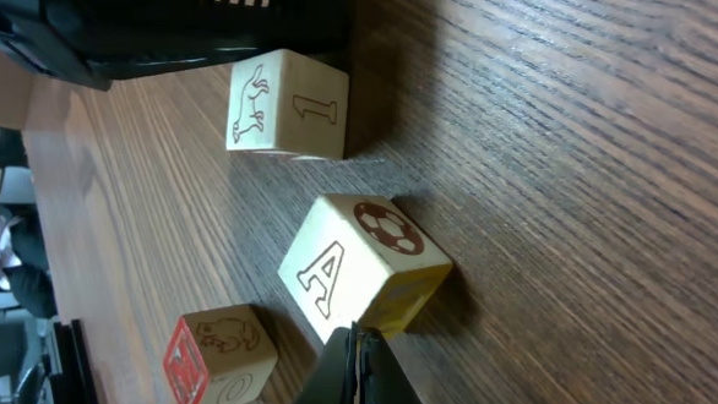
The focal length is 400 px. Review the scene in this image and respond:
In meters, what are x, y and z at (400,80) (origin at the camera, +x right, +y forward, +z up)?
(0.013, 0.123, 0.038)

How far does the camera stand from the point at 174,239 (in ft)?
0.740

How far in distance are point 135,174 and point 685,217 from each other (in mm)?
289

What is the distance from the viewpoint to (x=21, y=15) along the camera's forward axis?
0.094 meters

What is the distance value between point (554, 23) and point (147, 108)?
0.246 meters

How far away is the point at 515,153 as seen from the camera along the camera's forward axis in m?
0.099

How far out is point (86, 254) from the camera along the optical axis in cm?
34.1

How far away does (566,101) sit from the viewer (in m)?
0.092

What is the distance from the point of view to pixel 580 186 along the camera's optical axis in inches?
3.52

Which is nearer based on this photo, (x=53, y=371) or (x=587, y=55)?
(x=587, y=55)

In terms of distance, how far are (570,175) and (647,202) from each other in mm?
16

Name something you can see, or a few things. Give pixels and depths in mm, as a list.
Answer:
- lettered cubes [362,268]: 94 mm

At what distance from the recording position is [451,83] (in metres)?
0.111

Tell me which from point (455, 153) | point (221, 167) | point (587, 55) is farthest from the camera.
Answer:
point (221, 167)

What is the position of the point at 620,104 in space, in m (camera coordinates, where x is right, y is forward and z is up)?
(0.056, 0.084, 0.021)

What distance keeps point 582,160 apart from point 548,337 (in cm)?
4.2

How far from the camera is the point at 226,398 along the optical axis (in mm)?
151

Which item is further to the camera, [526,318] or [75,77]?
[75,77]
